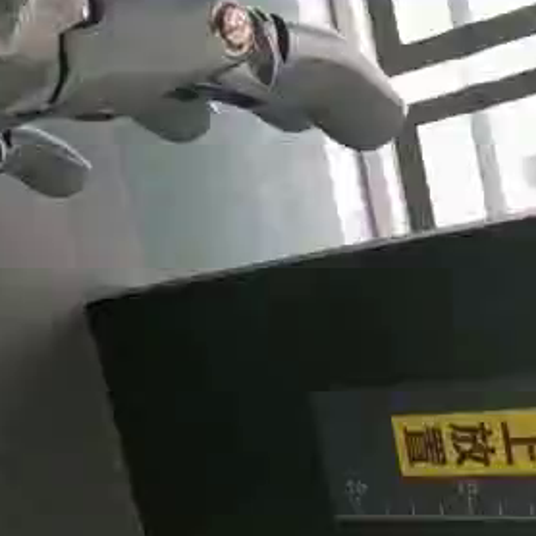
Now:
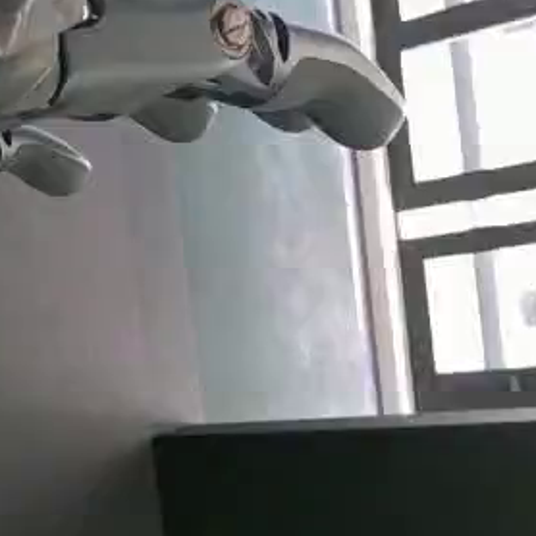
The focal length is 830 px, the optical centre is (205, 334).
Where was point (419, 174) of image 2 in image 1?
[405, 35]
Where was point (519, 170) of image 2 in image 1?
[510, 18]
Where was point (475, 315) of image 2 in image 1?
[475, 177]
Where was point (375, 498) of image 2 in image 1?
[330, 336]
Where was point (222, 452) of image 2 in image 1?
[163, 308]
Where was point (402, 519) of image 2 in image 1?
[361, 356]
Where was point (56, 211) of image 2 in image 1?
out of view
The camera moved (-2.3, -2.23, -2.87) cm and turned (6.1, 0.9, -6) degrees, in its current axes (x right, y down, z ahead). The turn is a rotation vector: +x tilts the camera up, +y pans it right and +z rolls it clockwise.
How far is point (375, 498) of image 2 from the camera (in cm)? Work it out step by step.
In image 1: (330, 336)
Lens distortion: small
With the camera's turn undone = (330, 336) rotated by (-6.1, -0.9, 6) degrees = (312, 437)
Parallax in x = 312 − 375 = -63 px
Pixels from centre = 312 − 205 = 107 px
Depth = (focal length × move right − pixels from centre × move ahead) / parallax = (830 × (-2.3) − 107 × (-2.87)) / (-63) = (-1909 − (-307.09)) / (-63) = -1601.91 / (-63) = 25.4 cm
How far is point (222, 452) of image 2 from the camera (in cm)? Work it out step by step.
In image 1: (163, 308)
Lens distortion: small
With the camera's turn undone = (163, 308) rotated by (-6.1, -0.9, 6) degrees = (148, 391)
Parallax in x = 148 − 222 = -74 px
Pixels from centre = 148 − 205 = -57 px
Depth = (focal length × move right − pixels from centre × move ahead) / parallax = (830 × (-2.3) − (-57) × (-2.87)) / (-74) = (-1909 − 163.59) / (-74) = -2072.59 / (-74) = 28.0 cm
